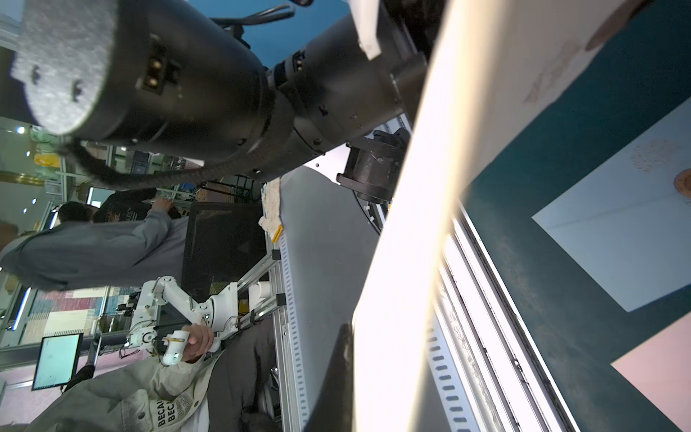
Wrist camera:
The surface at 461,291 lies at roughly 34cm from the camera.
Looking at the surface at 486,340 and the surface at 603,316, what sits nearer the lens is the surface at 603,316.
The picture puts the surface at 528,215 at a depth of 30cm.
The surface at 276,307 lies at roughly 66cm from the camera.
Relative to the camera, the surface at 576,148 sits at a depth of 27cm.
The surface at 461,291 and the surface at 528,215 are 13cm apart.
